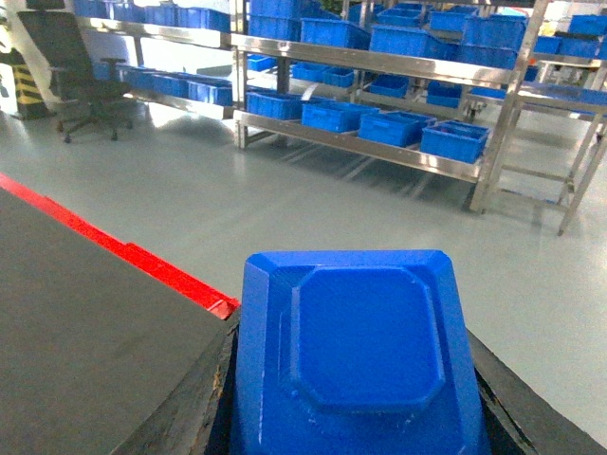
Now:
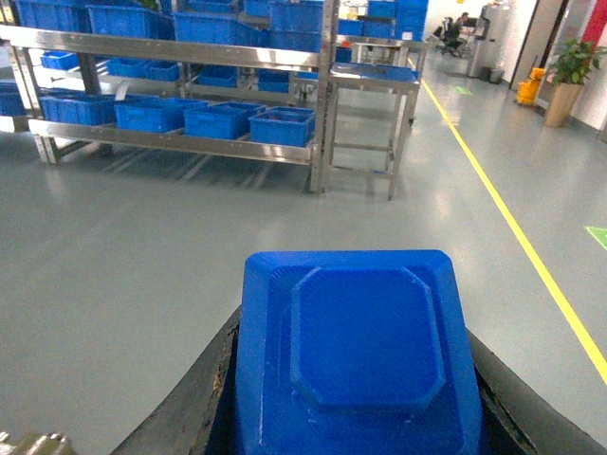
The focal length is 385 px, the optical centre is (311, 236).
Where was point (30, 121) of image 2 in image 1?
[235, 111]
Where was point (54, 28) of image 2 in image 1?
[272, 37]
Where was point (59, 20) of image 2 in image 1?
[277, 30]
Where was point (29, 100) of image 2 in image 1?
[238, 94]
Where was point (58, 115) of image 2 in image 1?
[257, 108]
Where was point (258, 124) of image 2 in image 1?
[430, 135]
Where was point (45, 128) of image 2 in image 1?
[244, 118]
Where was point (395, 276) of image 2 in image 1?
on the gripper
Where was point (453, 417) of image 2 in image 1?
on the gripper
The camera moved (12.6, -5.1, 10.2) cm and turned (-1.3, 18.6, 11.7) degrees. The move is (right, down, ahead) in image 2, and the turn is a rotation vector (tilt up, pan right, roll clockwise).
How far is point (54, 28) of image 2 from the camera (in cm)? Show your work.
Match in image 1: (272, 37)
Lens distortion: small
Without the rotation = (272, 37) rotated by (1.3, -18.6, -11.7) degrees = (88, 30)
Parallax in x = 88 - 54 = 34 px
Pixels from centre = 88 - 311 = -223 px
Depth = (focal length · move right - pixels from centre · move ahead) / parallax = (385 · 12.6 - (-223) · 10.2) / 34 = (4851 - (-2274.6)) / 34 = 7125.6 / 34 = 209.6 cm
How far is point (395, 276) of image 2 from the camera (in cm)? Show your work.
Match in image 1: it moves with the camera, so can't triangulate
Estimated depth ≈ 7.1 cm
